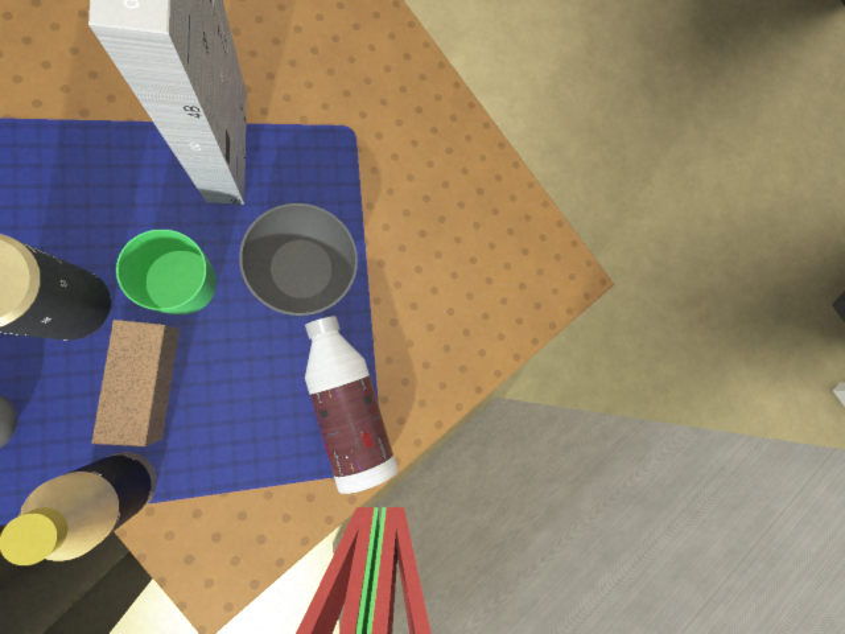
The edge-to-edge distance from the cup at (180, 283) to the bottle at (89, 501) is 12.7 cm.
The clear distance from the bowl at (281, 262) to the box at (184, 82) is 3.3 cm.
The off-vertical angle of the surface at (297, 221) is 26 degrees.
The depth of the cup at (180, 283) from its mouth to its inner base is 5.6 cm.
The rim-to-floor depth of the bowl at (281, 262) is 4.4 cm.
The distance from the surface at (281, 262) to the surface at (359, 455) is 20.3 cm.
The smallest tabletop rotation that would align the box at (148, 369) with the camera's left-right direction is 85 degrees.
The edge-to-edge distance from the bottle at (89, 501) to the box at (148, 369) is 1.3 cm.
